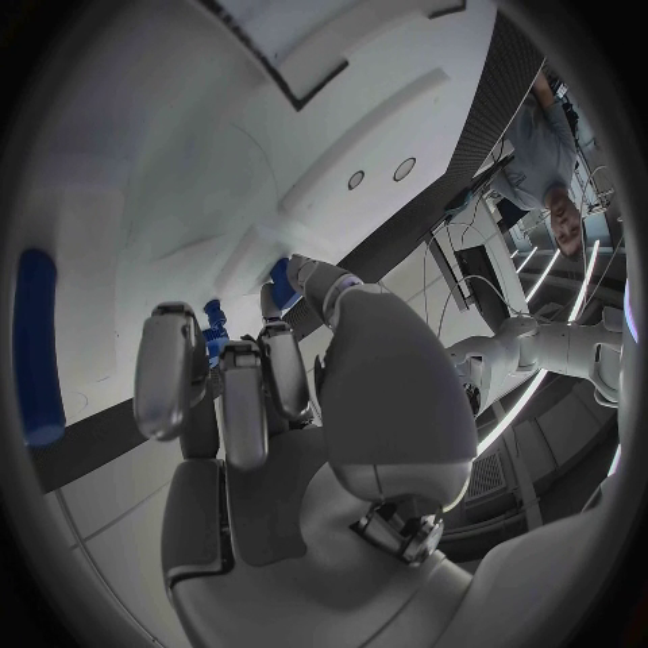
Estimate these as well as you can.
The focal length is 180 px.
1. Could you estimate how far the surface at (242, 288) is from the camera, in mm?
~136mm
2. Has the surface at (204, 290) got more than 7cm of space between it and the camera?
yes
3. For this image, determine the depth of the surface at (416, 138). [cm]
~8cm
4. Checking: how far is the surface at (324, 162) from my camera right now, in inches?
~3in
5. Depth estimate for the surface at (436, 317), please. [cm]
~122cm
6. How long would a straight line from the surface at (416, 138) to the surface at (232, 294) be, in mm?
~162mm
